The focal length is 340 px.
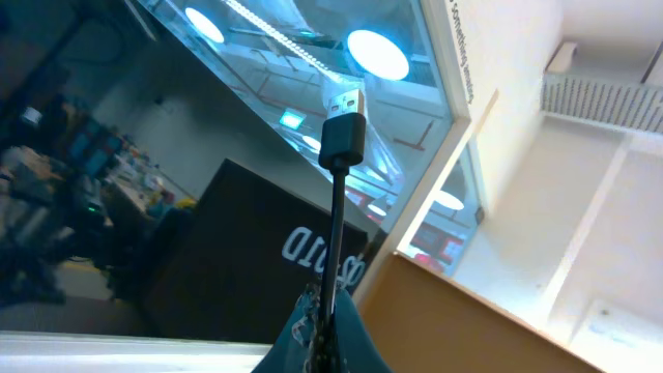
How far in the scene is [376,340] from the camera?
1028 mm

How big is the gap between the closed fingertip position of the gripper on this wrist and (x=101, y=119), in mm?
467

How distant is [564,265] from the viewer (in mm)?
1852

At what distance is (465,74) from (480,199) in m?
0.972

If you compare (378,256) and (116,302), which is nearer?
(116,302)

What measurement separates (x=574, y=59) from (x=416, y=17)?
4.200 ft

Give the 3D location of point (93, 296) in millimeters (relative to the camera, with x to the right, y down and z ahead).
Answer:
(-360, 166, 503)

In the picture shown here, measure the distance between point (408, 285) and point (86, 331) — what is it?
0.816 meters

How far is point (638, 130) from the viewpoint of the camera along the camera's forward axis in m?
1.684

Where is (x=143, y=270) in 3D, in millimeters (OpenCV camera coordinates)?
(-309, 137, 547)

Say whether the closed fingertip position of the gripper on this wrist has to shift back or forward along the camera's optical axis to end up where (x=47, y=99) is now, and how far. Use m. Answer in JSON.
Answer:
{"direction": "forward", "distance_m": 0.292}

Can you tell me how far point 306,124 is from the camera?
0.763 m

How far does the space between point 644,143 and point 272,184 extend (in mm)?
2476

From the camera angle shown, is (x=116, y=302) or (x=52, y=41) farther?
(x=116, y=302)

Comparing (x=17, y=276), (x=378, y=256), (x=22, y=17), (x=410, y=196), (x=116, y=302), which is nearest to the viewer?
(x=22, y=17)

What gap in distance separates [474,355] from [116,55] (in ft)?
3.266

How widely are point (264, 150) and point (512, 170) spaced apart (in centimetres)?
181.3

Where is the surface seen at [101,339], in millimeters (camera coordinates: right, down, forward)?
(-363, 239, 522)

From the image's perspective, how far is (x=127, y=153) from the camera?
47.1cm

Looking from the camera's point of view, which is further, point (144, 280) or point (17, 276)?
point (144, 280)

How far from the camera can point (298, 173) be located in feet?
2.425

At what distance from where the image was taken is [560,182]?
2.014 m

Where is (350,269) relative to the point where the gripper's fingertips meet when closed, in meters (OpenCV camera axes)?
(0.059, 0.228, 0.968)

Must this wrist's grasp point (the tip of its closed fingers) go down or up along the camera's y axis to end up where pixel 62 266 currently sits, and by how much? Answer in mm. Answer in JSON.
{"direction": "down", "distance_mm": 76}

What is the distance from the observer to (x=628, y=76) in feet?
5.103

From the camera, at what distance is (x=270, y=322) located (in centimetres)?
84.3

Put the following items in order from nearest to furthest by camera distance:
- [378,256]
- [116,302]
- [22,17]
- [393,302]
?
[22,17]
[116,302]
[393,302]
[378,256]
